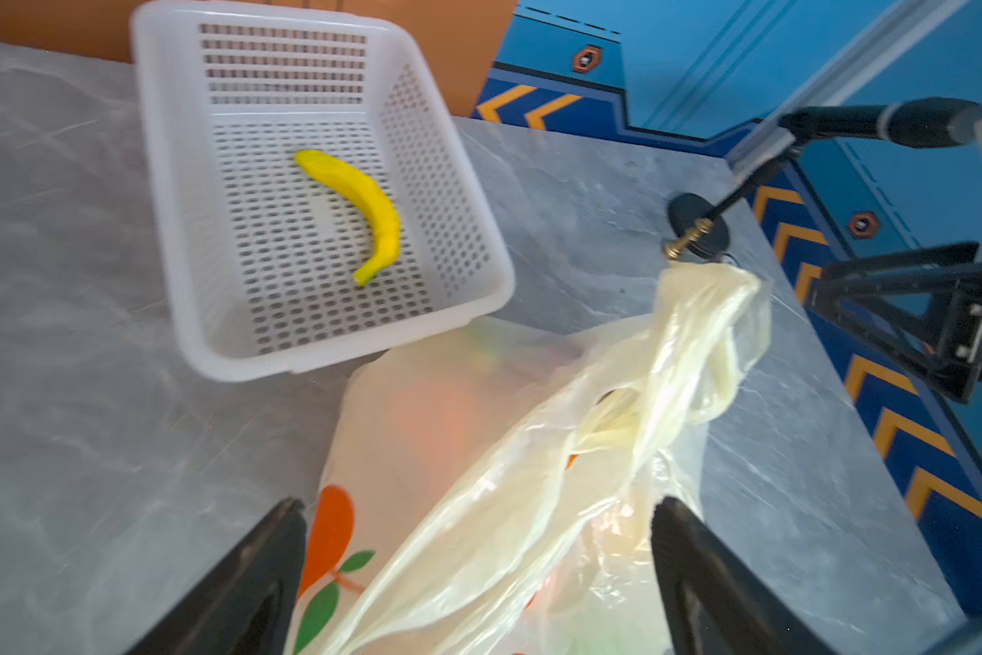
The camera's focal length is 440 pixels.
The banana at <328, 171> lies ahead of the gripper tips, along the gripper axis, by 39.7 centimeters.
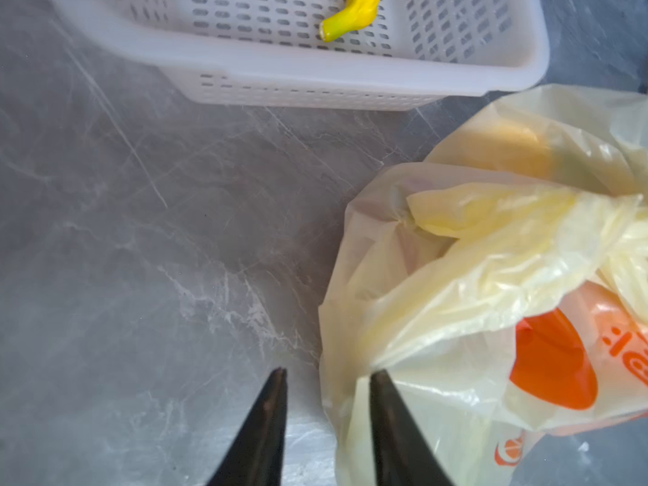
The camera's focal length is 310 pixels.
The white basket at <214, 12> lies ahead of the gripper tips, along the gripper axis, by 21.4 centimeters.
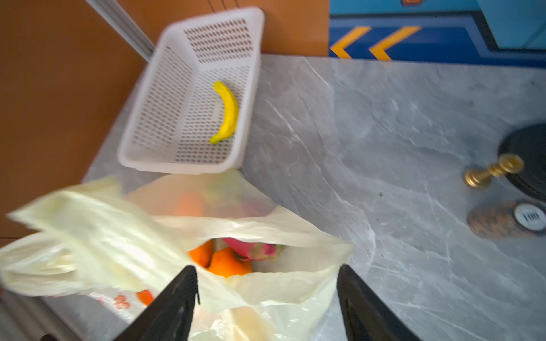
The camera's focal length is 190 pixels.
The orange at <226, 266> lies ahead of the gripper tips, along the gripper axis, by 13.4 centimeters.
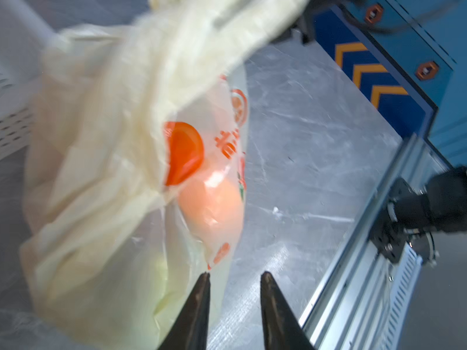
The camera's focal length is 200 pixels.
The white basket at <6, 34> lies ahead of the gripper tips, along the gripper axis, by 18.9 centimeters.
